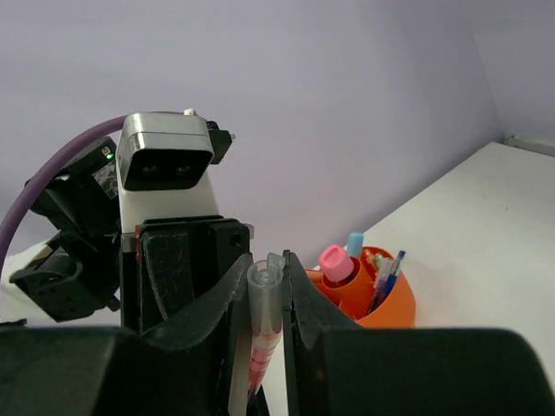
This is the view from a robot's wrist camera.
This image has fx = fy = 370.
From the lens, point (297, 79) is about 26 in away.
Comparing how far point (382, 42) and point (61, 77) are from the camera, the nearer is point (61, 77).
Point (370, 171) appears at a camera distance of 29 in.
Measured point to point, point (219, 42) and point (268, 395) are 23 in apart.
